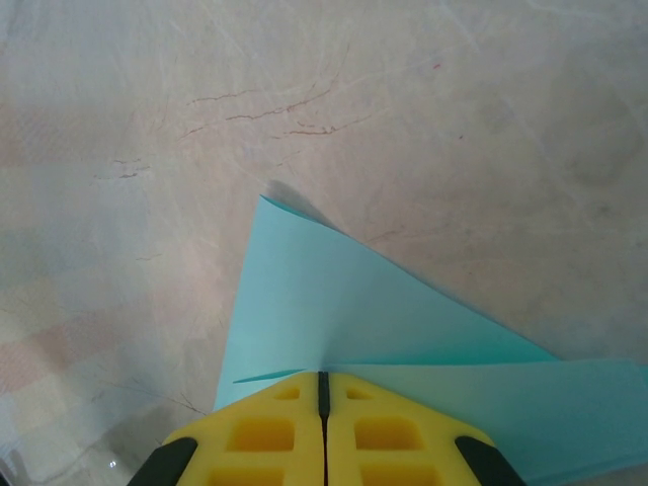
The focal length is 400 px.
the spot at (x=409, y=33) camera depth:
0.063 m
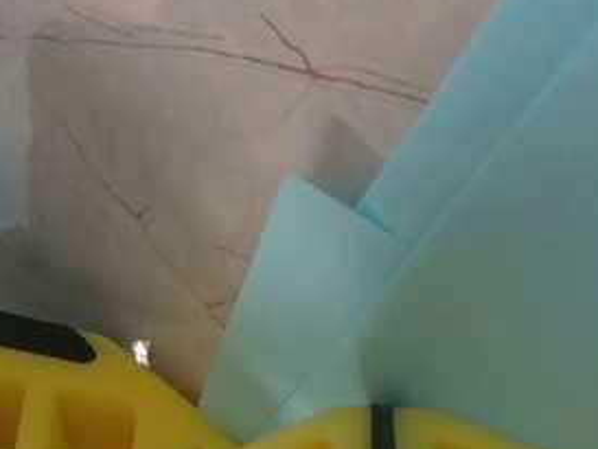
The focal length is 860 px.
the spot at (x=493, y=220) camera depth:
0.075 m
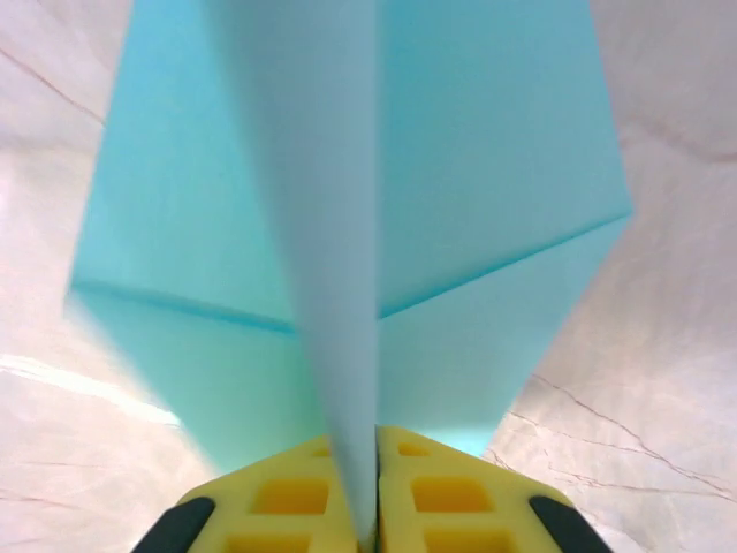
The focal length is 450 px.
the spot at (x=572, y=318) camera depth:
0.096 m
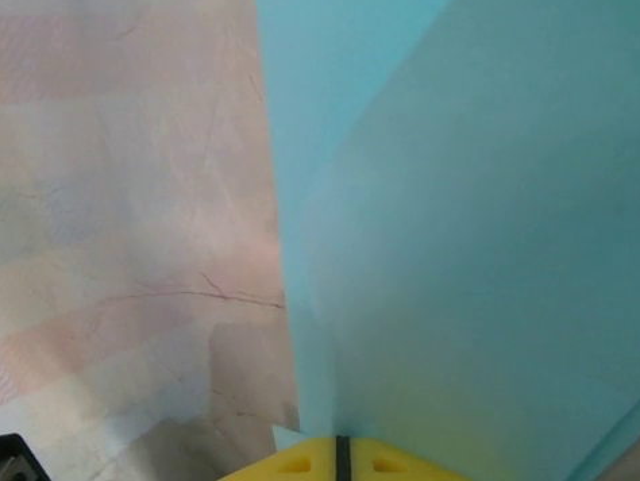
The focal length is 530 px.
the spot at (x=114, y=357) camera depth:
0.163 m
